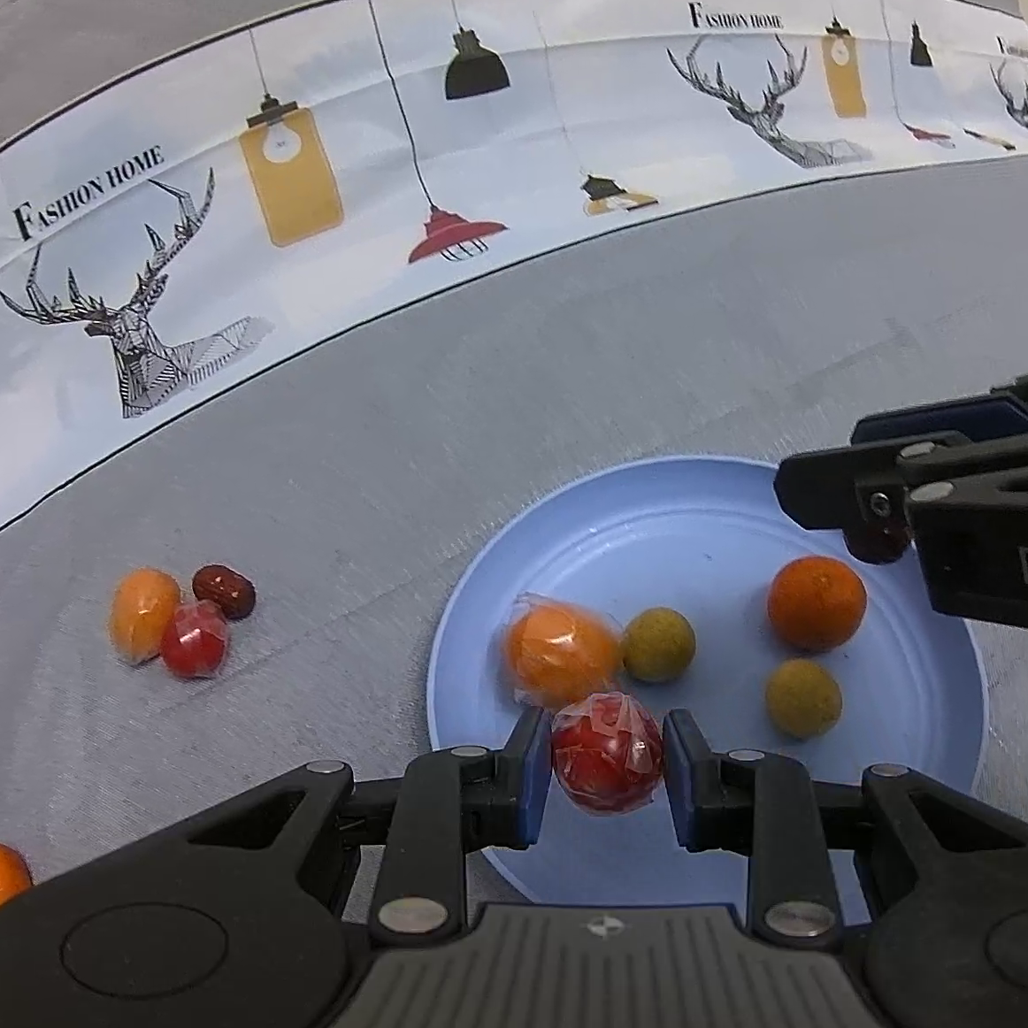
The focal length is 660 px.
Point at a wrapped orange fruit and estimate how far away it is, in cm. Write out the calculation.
Position in the image: (556, 649)
Edge pixels: (503, 642), (618, 671)
Size in pixels = sqrt((618 - 503)^2 + (671 - 642)^2) = 119 px
Real size: about 4.2 cm
Distance = focal length * real size / size in pixels = 660 * 4.2 / 119 = 23.3 cm
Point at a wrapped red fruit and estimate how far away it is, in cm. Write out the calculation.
Position in the image: (608, 757)
Edge pixels: (607, 692), (607, 813)
Size in pixels = 813 - 692 = 121 px
Real size: about 2.7 cm
Distance = focal length * real size / size in pixels = 660 * 2.7 / 121 = 14.7 cm
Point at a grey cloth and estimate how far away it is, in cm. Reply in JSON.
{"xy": [540, 399], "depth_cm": 34.5}
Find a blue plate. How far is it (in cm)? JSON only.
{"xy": [940, 753], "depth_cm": 21.4}
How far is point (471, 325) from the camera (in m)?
0.388
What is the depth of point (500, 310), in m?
0.396
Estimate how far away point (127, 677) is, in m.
0.245
